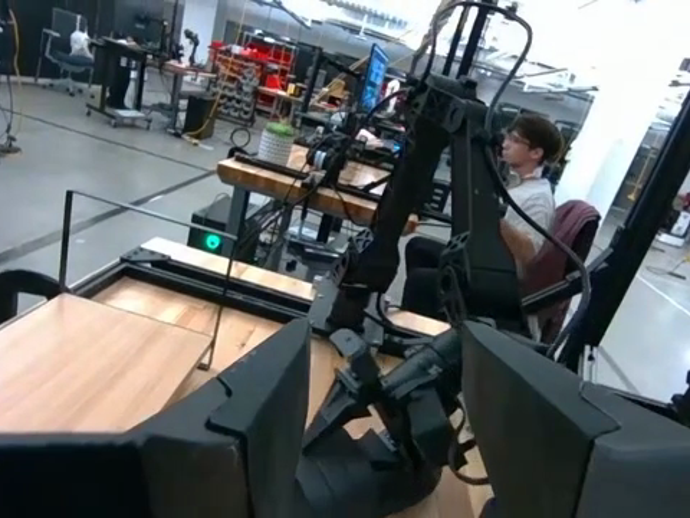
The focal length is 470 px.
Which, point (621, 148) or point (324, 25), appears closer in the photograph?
point (621, 148)

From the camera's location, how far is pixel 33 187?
346.3 cm

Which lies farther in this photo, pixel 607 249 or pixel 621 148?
pixel 621 148

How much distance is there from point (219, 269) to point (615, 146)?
4.512m

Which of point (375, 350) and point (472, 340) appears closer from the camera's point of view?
point (472, 340)

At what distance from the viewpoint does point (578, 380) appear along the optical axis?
72 millimetres

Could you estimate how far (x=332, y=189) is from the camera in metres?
1.890

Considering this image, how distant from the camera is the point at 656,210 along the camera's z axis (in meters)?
0.645

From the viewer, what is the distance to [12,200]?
10.340 feet

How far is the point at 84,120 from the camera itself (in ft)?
17.410

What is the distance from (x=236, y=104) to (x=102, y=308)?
4930mm

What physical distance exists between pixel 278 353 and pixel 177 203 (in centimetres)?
414.4

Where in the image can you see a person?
(528,158)

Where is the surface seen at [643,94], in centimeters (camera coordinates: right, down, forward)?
(267.1, -147.4, 410.5)

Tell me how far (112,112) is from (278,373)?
19.991 ft

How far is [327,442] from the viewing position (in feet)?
1.470

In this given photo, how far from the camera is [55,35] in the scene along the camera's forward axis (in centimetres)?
484.2

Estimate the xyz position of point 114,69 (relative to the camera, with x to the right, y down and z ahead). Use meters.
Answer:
(-2.563, -2.102, 5.183)
